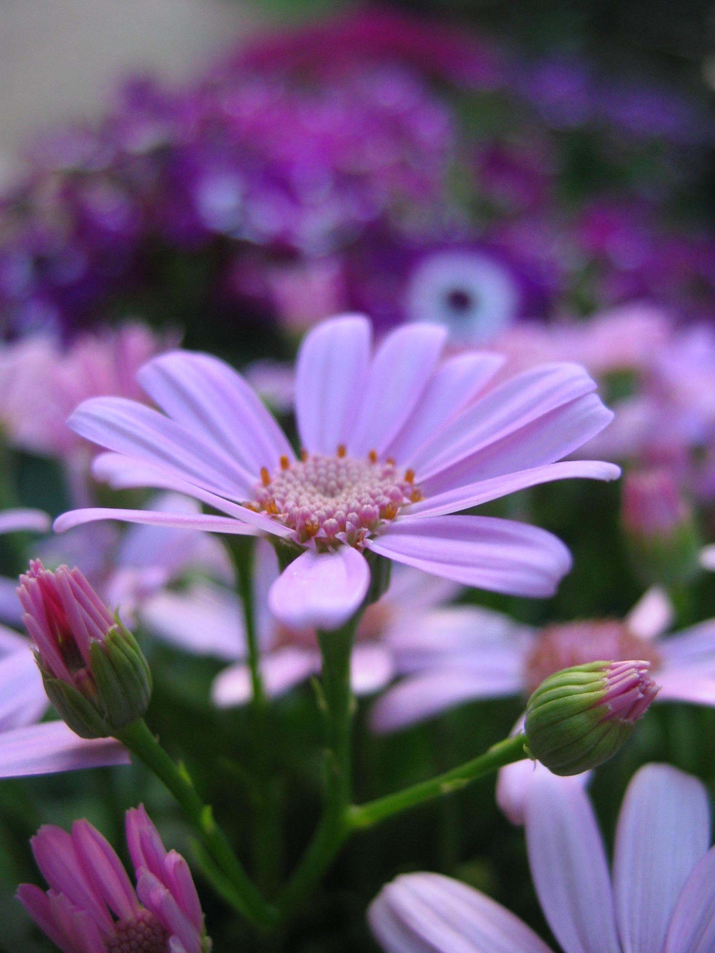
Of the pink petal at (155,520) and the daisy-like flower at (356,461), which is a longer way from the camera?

The daisy-like flower

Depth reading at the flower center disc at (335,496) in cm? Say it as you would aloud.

Eleven centimetres

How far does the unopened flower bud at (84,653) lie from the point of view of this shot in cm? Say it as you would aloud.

Nine centimetres

